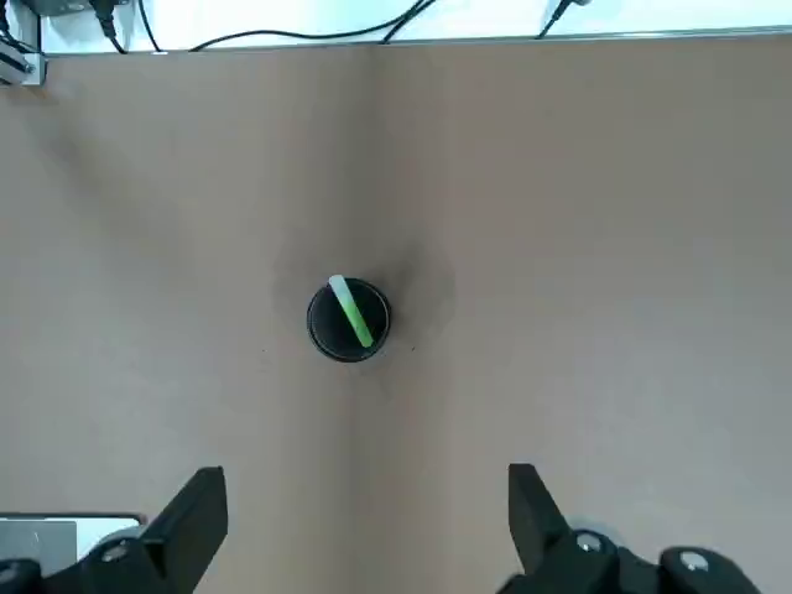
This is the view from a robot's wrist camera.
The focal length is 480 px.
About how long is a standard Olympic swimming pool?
50 metres
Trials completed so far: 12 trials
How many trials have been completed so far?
So far, 12 trials have been completed.
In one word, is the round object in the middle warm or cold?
Unknown
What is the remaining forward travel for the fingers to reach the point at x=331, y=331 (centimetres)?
Roughly 36.3 cm.
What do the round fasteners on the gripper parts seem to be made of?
Shiny metal
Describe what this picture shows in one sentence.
A green and white stick-like object lies across a round black object on a plain beige-brown surface, with dark gripper fingers at the bottom and black cables along the top.
